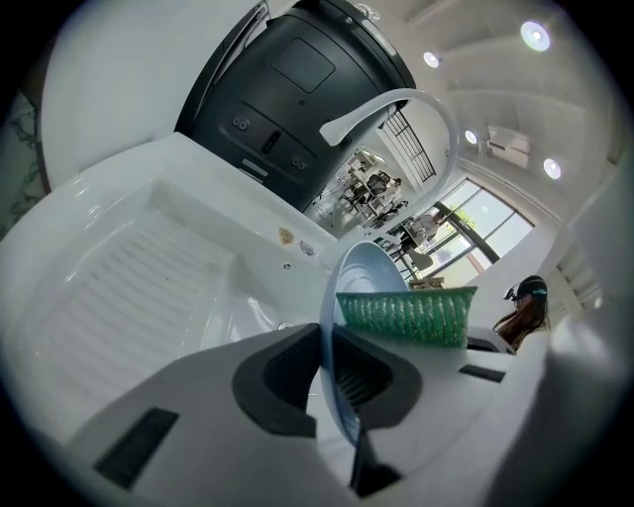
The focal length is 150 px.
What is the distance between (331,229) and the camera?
2025mm

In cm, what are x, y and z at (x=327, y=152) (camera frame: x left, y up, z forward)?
(-2.5, 34.9, 46.7)

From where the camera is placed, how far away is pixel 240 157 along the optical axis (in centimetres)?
41.7

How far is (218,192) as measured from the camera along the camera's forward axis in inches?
8.88

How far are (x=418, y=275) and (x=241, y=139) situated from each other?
5199 mm

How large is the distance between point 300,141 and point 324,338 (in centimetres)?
53.6

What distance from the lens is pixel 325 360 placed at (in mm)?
94

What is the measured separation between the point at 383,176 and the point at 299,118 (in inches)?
130.57

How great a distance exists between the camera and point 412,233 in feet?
8.59

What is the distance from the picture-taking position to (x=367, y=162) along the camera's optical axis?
15.983 ft

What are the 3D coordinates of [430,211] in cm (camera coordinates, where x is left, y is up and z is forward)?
(-419.2, 152.5, 483.8)

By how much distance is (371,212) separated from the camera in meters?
3.80

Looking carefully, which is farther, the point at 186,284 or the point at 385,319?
the point at 186,284

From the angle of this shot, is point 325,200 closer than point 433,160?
Yes

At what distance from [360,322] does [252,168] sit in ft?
1.82

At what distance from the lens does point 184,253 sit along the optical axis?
17.9 cm

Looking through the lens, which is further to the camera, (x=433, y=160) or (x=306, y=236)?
(x=433, y=160)
